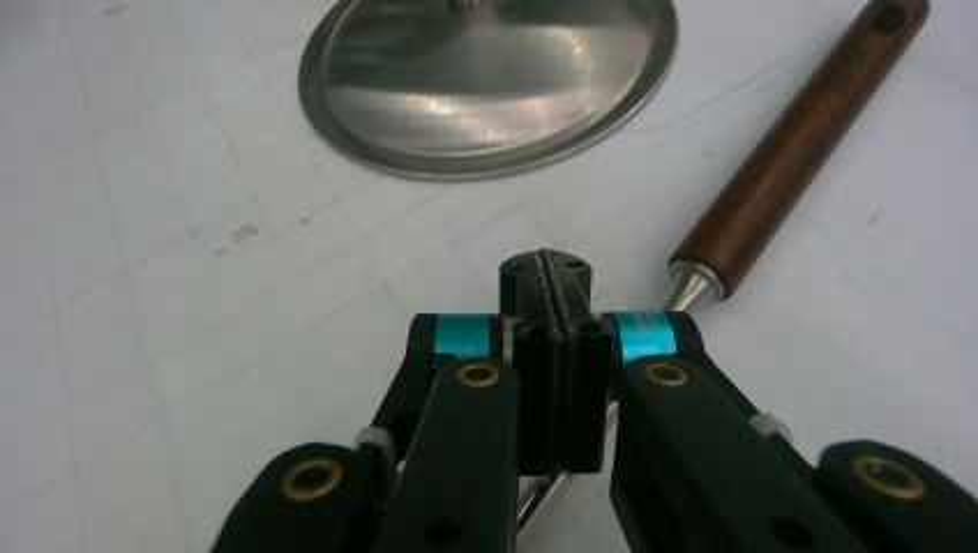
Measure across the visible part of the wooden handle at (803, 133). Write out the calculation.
True size ≈ 1.7 cm
Opposite edges: (779, 115), (829, 153)
Apparent size = √((829 − 779)² + (153 − 115)²) = 63 px
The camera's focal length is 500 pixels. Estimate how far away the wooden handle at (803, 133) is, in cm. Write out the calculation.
Depth = focal length × true size ÷ apparent size = 500 × 1.7 ÷ 63 = 13.5 cm
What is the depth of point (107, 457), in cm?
13.2
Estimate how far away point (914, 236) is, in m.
0.13
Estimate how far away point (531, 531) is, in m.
0.11
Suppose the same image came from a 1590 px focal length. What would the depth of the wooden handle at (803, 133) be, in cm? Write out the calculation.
Depth = focal length × true size ÷ apparent size = 1590 × 1.7 ÷ 63 = 42.9 cm
